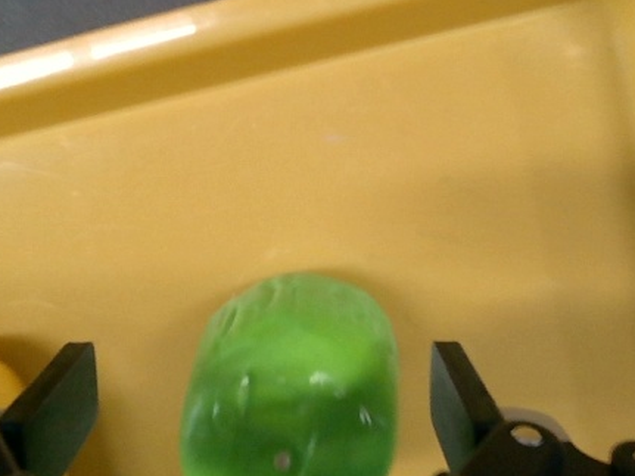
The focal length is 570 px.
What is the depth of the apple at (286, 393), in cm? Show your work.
True span ~ 6.0 cm
Opposite edges: (187, 393), (397, 393)
Span in the image = 397 - 187 = 210 px
Depth = focal length * true span / span in the image = 570 * 6.0 / 210 = 16.3 cm
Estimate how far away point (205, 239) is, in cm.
21.9
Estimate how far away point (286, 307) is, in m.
0.173
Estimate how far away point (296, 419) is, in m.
0.151
